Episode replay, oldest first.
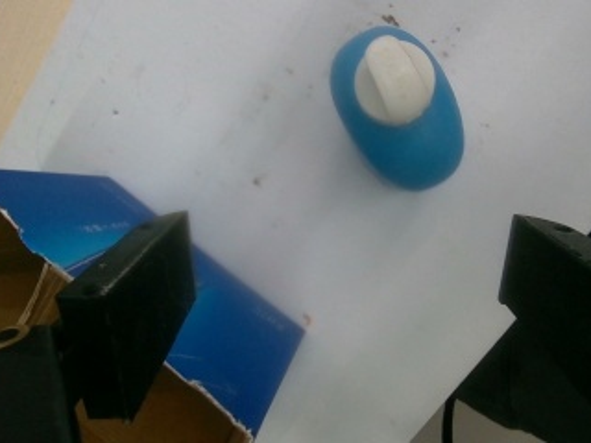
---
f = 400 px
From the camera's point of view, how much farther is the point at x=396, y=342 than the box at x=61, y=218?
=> 8.7 cm more distance.
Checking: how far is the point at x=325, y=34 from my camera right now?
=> It's roughly 34.7 cm from the lens.
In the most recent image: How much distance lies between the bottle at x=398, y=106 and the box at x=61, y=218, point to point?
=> Estimated: 23.6 cm.
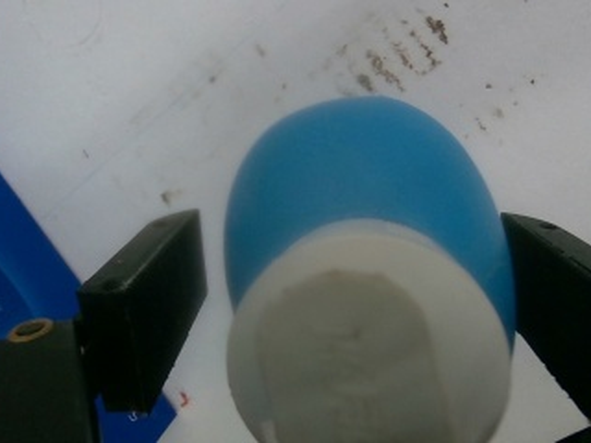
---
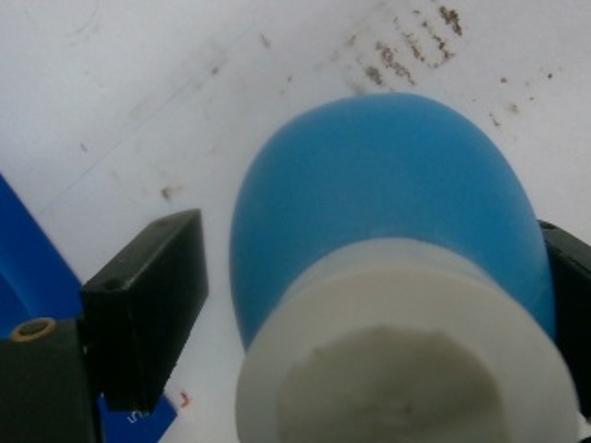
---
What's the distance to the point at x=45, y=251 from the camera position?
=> The point at x=45, y=251 sits about 25.1 cm away.
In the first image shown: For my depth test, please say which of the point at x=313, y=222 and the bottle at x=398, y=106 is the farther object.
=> I think the point at x=313, y=222.
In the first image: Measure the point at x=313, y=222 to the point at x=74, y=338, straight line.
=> 30.1 cm
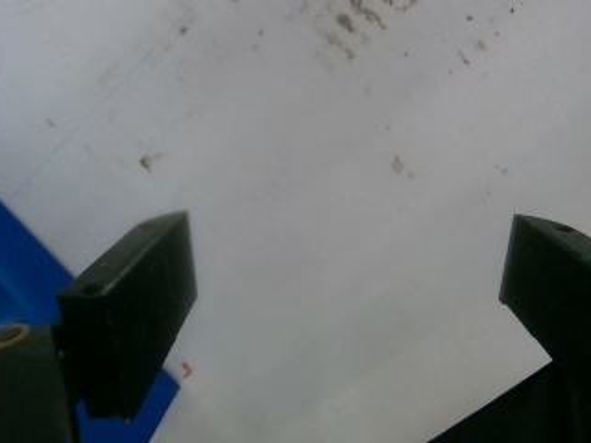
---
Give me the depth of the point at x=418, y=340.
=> I'd say 25.0 cm.
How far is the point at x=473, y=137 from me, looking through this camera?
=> 21.8 cm.
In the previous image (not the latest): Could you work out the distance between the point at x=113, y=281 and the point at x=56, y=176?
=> 21.3 cm
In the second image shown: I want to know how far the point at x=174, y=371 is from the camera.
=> Somewhere near 26.9 cm.
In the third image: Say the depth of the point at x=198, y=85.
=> It's 22.4 cm away.
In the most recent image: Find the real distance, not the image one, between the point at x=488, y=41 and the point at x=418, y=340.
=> The distance is about 17.7 cm.
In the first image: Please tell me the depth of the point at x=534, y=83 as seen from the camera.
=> The point at x=534, y=83 sits about 32.0 cm away.
